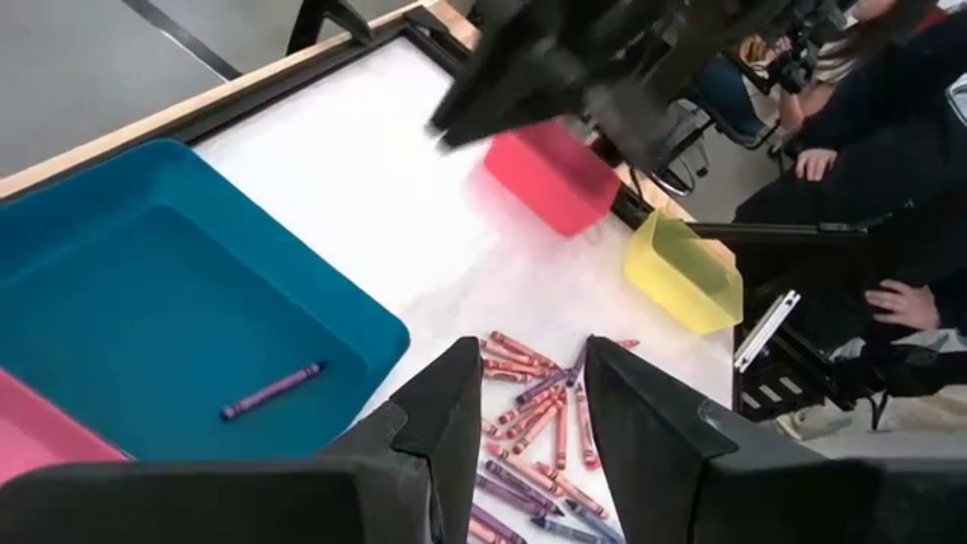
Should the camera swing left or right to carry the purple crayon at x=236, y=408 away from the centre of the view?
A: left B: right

B

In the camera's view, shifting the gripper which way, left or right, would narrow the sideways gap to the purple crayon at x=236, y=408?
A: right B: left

B

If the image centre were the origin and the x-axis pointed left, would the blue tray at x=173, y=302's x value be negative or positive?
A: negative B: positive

B

